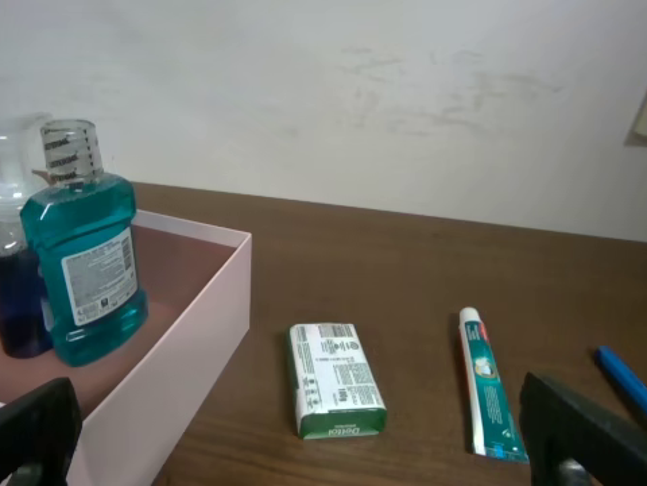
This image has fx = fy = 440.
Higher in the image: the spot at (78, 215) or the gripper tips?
The spot at (78, 215)

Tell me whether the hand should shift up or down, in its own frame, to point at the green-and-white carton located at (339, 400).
Down

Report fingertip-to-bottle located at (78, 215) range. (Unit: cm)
Roughly 23.4 centimeters

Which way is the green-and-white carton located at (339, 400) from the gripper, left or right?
Right

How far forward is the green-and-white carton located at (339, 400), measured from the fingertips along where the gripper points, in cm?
Roughly 14.2 centimeters

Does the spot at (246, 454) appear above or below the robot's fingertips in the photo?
Below

